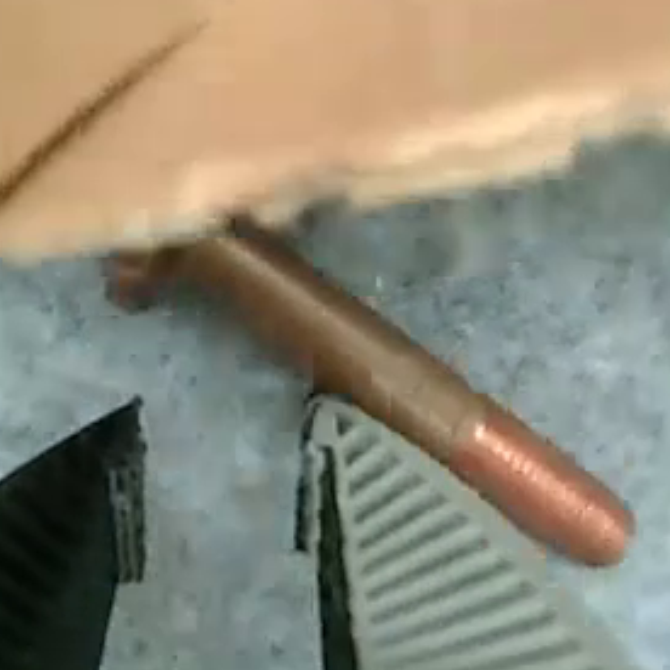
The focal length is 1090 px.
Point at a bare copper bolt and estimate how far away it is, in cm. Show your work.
Position in the image: (360, 360)
Edges: (170, 248), (632, 521)
Apparent size = sqrt((632 - 170)^2 + (521 - 248)^2) = 537 px
Real size: about 6.2 cm
Distance from the camera = focal length * real size / apparent size = 1090 * 6.2 / 537 = 12.6 cm
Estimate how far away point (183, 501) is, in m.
0.135
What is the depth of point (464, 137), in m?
0.063
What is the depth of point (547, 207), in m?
0.117
